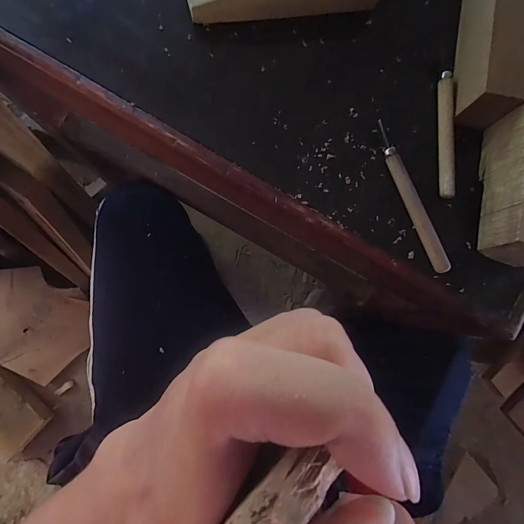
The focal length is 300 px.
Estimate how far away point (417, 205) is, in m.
0.232
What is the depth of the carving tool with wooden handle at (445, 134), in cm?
24.5
